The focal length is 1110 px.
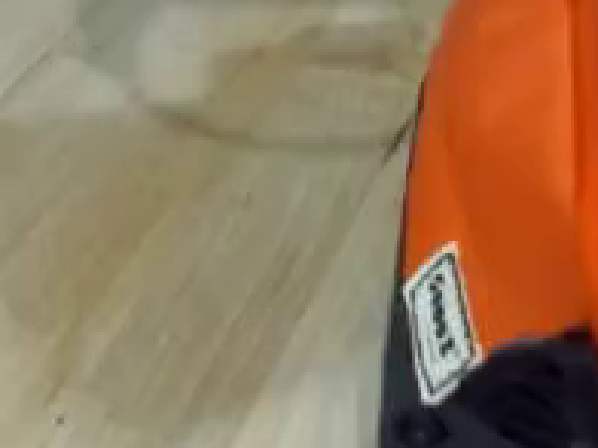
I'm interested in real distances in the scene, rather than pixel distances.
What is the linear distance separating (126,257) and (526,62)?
13.8 cm

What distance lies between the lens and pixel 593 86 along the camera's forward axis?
230 mm

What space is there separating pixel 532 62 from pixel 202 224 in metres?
0.13

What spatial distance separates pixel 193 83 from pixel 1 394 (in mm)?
149

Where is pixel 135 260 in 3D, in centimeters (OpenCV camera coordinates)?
(-4.8, 1.1, 33.2)

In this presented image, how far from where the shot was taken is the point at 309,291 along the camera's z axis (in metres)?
0.32

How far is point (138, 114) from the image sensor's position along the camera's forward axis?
388mm

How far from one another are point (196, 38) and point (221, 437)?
0.19 meters

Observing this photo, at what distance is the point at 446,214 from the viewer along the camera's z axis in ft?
0.85

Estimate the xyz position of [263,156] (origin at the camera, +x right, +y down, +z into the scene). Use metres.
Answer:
(-0.011, -0.022, 0.369)

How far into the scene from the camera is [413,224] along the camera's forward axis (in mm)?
278

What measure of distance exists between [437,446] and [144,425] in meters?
0.16

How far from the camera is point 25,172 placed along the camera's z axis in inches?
14.35

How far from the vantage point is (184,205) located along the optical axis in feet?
1.15

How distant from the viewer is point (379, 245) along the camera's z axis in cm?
33.5

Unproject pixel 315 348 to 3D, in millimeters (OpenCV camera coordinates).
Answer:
(5, 34, 303)

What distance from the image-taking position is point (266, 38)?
42.3 cm
